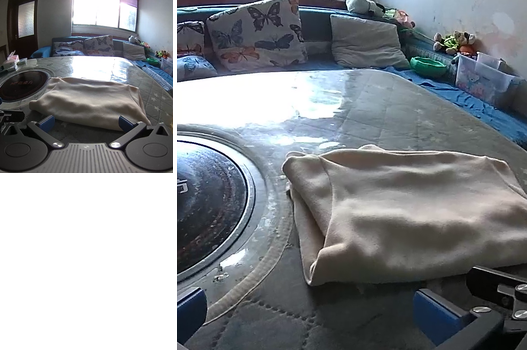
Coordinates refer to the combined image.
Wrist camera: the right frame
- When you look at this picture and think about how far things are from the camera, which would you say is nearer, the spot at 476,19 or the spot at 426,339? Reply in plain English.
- Of the spot at 476,19 and the spot at 426,339, the one in front from the camera's view is the spot at 426,339.
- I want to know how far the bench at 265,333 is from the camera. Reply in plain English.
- The depth of the bench at 265,333 is 173 mm.
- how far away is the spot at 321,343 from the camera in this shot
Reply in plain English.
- The camera sees the spot at 321,343 at a depth of 175 mm.
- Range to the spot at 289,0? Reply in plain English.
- The range from the camera to the spot at 289,0 is 1901 mm.
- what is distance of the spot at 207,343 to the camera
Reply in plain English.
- The z-distance from the camera to the spot at 207,343 is 157 mm.
